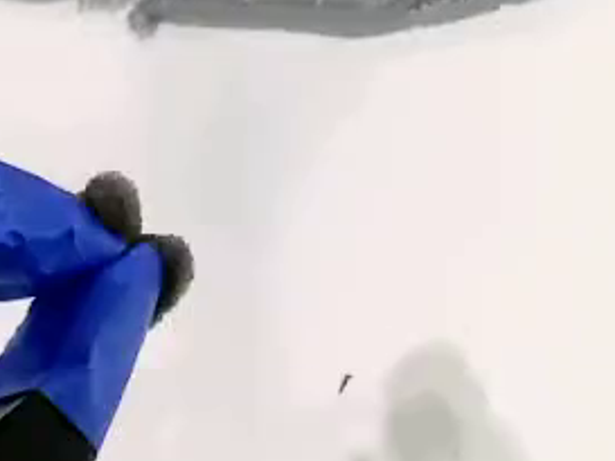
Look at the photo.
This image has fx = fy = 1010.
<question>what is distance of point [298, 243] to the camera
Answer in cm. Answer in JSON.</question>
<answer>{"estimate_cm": 26.1}</answer>
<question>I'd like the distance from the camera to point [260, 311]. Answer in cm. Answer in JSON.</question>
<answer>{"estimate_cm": 26.9}</answer>
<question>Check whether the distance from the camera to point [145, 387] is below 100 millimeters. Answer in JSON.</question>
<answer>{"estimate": false}</answer>
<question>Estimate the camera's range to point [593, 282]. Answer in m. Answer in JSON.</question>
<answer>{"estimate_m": 0.223}</answer>
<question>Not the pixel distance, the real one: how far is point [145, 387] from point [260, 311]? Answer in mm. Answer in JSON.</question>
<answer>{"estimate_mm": 47}</answer>
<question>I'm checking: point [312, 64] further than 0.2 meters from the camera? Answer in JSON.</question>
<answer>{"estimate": true}</answer>
